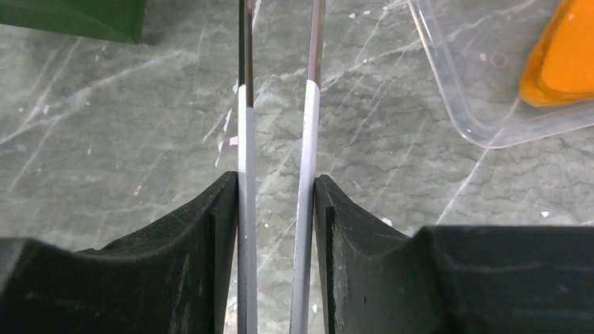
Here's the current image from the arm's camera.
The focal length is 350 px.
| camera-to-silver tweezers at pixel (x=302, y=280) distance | 138 millimeters |
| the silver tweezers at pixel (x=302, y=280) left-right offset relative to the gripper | 11 millimeters to the right |
